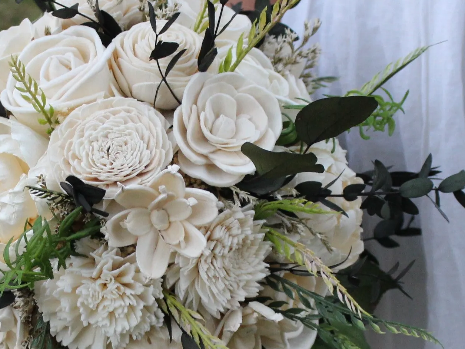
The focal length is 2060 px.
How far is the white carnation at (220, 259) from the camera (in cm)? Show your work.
Edges: (181, 300), (260, 222)
Actual size ≈ 5.3 cm
Size in pixels = √((260 − 181)² + (300 − 222)²) = 111 px
Distance from the camera = focal length × actual size / size in pixels = 2060 × 5.3 / 111 = 98.4 cm
